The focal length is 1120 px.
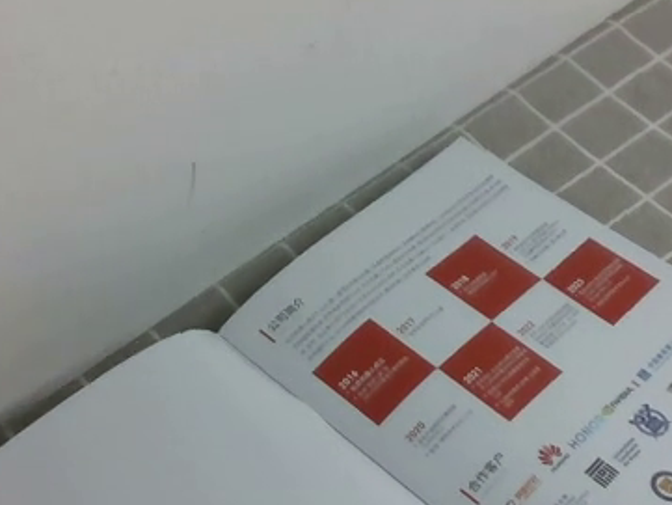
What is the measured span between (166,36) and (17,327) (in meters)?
0.167

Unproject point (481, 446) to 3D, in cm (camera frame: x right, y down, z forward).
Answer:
(7.7, 10.3, 59.1)

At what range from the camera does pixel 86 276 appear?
565 millimetres

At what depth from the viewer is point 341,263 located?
69.3 centimetres

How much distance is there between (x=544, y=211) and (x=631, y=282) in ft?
0.252

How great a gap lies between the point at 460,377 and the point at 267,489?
0.131 metres

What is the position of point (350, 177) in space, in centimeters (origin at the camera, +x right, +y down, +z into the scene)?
(0.9, -4.5, 68.8)

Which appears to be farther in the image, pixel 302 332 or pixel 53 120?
pixel 302 332

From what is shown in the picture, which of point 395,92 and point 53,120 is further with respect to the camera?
point 395,92

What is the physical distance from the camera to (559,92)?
2.644ft

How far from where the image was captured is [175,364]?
617 millimetres

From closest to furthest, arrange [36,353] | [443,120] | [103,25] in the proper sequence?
[103,25] < [36,353] < [443,120]

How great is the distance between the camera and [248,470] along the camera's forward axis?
57.1 centimetres

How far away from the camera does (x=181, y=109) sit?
0.529m

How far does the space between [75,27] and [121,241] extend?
0.472 ft

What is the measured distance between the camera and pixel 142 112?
511 mm

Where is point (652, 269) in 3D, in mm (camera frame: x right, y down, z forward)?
(190, 10, 676)

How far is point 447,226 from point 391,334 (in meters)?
0.097

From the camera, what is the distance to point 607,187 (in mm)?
742

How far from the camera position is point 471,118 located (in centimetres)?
79.6

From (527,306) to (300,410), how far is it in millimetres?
152

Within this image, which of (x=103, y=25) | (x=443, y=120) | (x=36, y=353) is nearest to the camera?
(x=103, y=25)

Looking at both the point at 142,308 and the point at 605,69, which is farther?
the point at 605,69
